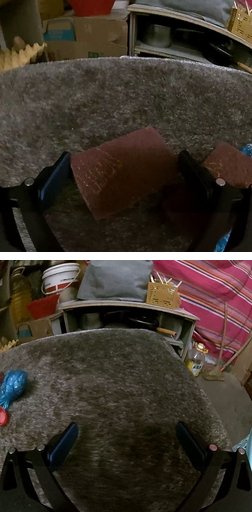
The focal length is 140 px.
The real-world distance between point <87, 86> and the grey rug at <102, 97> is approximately 26 mm.
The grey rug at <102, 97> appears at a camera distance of 159 mm.
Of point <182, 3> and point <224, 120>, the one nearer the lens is point <224, 120>.
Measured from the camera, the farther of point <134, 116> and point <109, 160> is point <134, 116>.
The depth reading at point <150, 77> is 181 mm.
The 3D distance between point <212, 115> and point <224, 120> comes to 19 mm.
